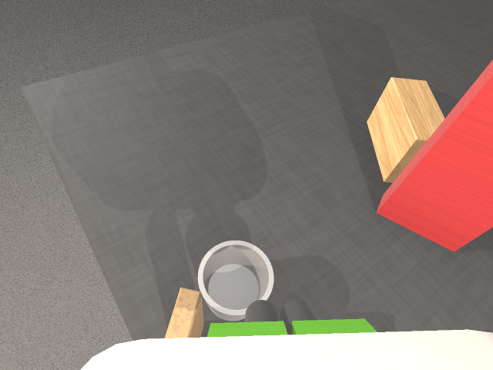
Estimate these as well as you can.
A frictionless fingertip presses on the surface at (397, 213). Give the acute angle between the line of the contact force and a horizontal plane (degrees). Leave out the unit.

0

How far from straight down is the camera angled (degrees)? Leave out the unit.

36

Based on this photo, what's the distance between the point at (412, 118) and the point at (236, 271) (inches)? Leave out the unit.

8

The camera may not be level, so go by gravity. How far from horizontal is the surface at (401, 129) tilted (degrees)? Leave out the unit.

90

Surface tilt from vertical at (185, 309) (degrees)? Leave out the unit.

90

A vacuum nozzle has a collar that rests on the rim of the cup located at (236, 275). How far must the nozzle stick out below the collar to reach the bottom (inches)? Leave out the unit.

1

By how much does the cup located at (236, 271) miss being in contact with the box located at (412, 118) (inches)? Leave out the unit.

6

